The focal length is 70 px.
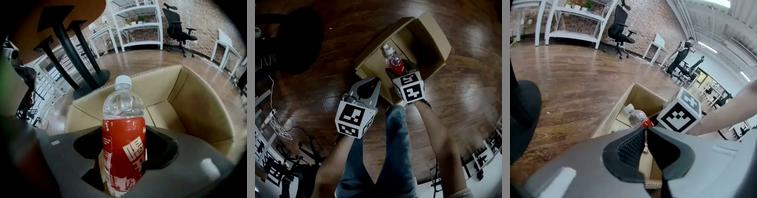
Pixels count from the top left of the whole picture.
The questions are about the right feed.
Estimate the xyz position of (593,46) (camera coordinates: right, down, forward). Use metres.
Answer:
(-0.918, -1.105, 1.300)

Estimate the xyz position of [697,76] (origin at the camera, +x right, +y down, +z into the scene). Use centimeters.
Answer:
(284.9, -95.4, 248.3)

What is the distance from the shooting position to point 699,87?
3.809 m

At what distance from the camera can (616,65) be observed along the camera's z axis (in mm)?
1039

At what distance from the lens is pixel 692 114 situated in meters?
0.117

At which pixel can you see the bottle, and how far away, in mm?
(634, 116), 222 mm

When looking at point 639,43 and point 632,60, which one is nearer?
point 632,60

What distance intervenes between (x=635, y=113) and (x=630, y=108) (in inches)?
0.90

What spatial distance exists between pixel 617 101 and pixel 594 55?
44.32 inches

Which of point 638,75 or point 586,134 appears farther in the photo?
point 638,75

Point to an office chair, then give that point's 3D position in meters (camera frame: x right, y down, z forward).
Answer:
(619,26), at (-0.310, -1.328, 0.997)

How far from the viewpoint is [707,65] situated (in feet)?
9.704

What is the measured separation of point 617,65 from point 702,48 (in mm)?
5426

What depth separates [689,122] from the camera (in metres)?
0.122

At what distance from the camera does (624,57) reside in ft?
5.091

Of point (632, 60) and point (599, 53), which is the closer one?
point (599, 53)

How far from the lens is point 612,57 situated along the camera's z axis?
1.225 m

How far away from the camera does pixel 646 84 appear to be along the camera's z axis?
98.3cm

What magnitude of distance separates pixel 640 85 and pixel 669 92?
2.916 ft
